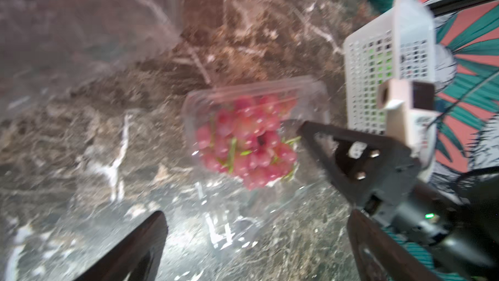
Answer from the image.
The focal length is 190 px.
- forward fingertip travel left to the white basket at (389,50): 10 inches
- offset from gripper axis to the white basket: Right 9 inches and up 2 inches
